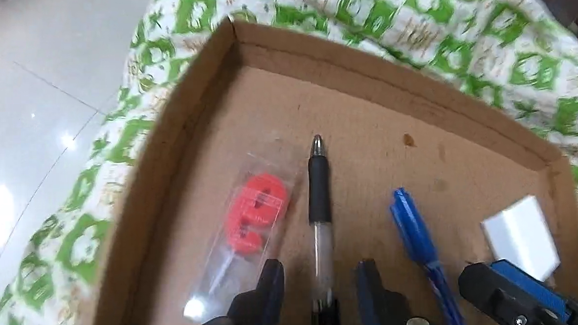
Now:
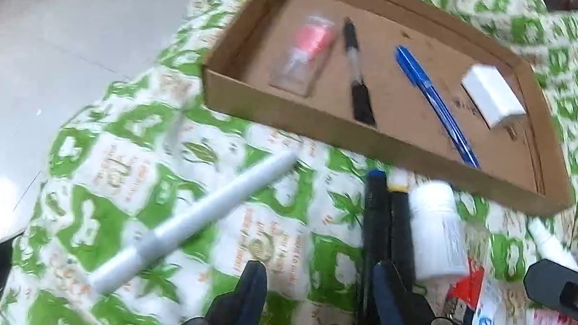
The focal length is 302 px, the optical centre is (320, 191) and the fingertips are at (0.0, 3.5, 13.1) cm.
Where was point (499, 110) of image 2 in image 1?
[524, 264]
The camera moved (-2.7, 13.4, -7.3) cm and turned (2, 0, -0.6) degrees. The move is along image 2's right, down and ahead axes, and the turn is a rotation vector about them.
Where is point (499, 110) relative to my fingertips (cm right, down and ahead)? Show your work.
Same point in image 1: (524, 264)
Lens distortion: too large to triangulate
Depth ≈ 22.6 cm
Right of the camera ≈ 15.7 cm
Down from the camera ≈ -7.2 cm
Offset = (right, down, depth) − fingertips = (15.7, -7.2, 22.6) − (0.0, 3.5, 13.1) = (15.7, -10.7, 9.5) cm
Between the fingers? no
